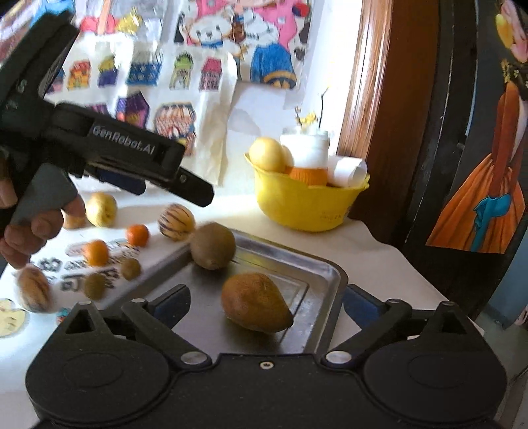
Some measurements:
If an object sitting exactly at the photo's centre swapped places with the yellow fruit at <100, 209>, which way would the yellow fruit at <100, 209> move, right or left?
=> Right
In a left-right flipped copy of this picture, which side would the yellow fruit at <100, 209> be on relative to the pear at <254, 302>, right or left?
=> Right
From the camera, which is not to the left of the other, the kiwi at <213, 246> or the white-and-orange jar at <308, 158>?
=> The white-and-orange jar
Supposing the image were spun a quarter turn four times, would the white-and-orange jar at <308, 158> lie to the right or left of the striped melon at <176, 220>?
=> Right
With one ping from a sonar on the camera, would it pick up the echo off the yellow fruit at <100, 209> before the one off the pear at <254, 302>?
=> No
